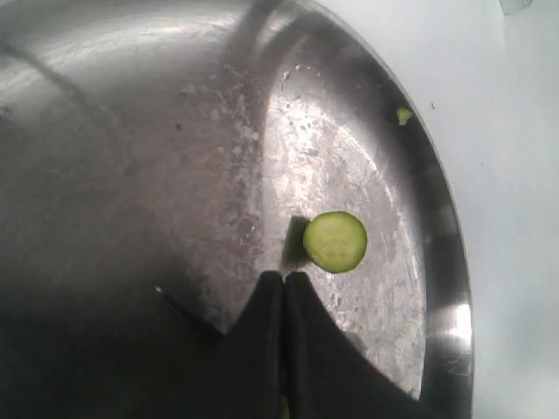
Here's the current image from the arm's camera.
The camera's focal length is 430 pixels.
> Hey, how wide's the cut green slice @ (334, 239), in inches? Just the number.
0.9
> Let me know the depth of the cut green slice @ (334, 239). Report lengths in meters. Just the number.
0.155
